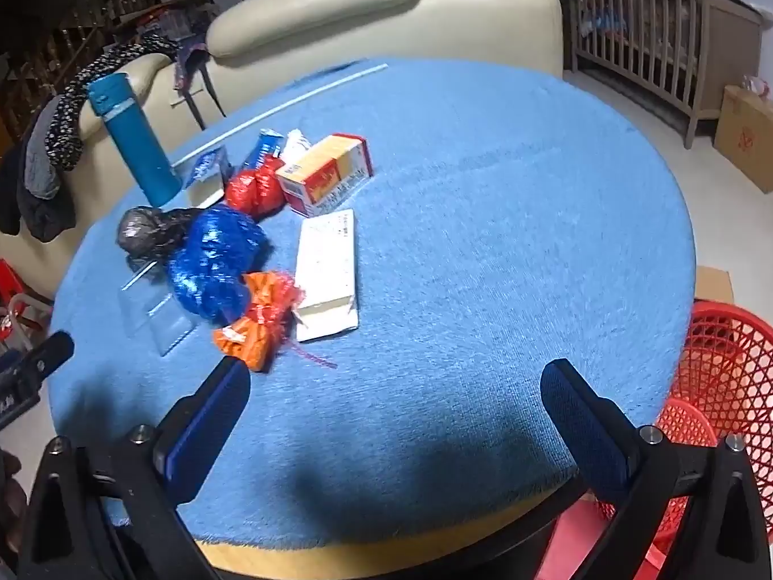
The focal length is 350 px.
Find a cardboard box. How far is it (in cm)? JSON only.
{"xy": [315, 184], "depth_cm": 30.4}
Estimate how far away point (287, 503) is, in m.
0.152
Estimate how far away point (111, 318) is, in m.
0.291
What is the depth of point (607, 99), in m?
1.751
